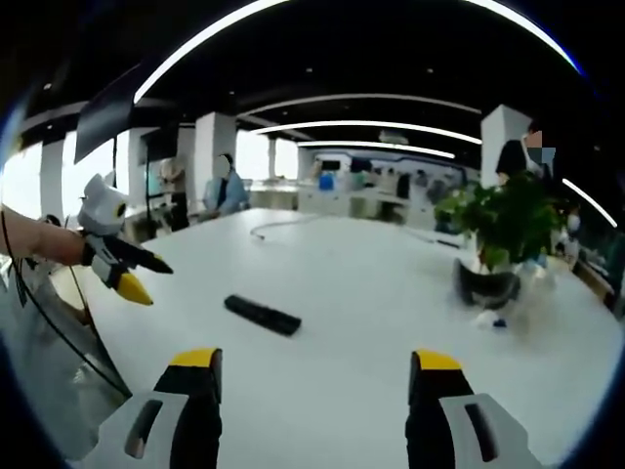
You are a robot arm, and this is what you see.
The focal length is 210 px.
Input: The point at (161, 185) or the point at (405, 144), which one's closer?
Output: Looks like the point at (161, 185).
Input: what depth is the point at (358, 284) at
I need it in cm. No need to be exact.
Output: Approximately 45 cm.
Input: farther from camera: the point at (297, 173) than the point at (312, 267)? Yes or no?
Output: yes
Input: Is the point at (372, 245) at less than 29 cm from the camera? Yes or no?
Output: no
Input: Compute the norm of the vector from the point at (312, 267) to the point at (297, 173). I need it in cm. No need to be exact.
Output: Roughly 508 cm.
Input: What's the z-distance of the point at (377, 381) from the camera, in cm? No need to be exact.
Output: Roughly 22 cm.
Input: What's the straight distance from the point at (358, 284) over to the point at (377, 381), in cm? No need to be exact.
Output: My estimate is 25 cm.
